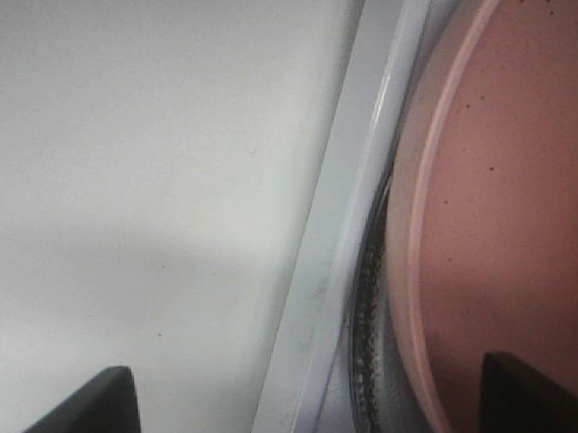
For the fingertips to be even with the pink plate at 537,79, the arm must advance 6.4 cm.
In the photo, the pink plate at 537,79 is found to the right of the gripper.
